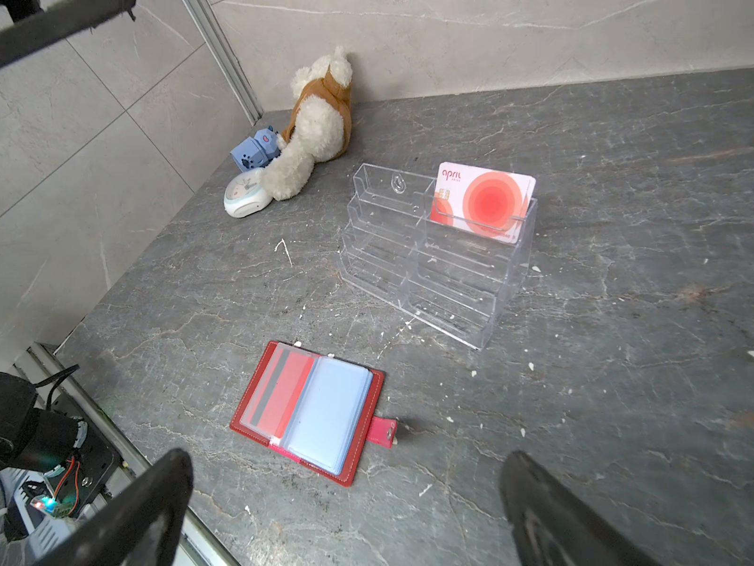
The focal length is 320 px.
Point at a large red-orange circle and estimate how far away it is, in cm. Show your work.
Pixel: (495, 193)
Edge pixels: (465, 195), (515, 210)
Size in pixels = sqrt((515 - 465)**2 + (210 - 195)**2) = 52 px
Physical size ~ 4.7 cm
Distance from the camera = focal length * physical size / size in pixels = 320 * 4.7 / 52 = 28.9 cm
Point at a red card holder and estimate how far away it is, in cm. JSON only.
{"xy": [274, 415], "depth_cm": 34.7}
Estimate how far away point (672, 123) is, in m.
0.381
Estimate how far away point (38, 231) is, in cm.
60.5
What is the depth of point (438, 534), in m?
0.251
